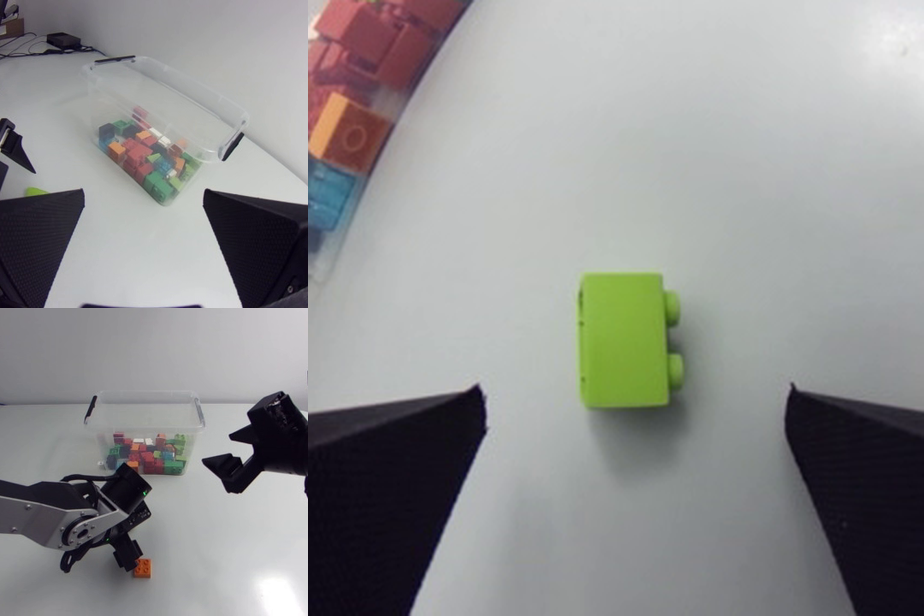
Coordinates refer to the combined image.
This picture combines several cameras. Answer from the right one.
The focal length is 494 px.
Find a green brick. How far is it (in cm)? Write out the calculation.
Position in the image: (624, 340)
Endpoints: (630, 273), (630, 410)
Apparent size = 410 - 273 = 137 px
Real size: about 3.2 cm
Distance from the camera = focal length * real size / apparent size = 494 * 3.2 / 137 = 11.5 cm
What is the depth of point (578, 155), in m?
0.166
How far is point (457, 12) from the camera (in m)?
0.211
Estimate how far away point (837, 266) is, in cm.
12.3
